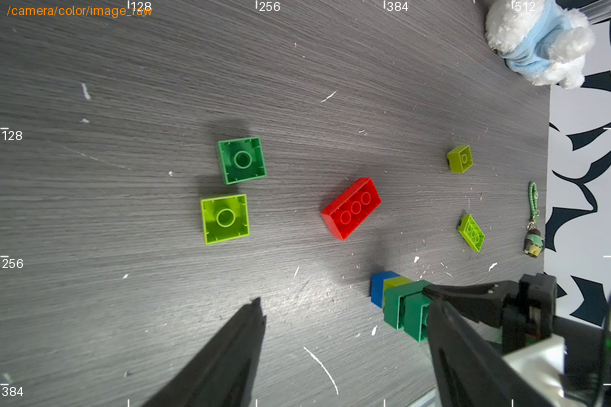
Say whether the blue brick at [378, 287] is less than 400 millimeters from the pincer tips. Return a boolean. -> true
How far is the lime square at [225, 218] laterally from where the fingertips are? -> 91 millimeters to the left
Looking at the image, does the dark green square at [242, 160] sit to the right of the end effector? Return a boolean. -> false
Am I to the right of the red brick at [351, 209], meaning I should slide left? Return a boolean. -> false
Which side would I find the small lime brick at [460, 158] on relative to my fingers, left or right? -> right
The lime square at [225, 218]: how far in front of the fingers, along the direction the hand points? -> 97 millimeters
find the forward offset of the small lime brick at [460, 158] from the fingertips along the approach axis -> 282 millimeters
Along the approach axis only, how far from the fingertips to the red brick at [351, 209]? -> 153 millimeters
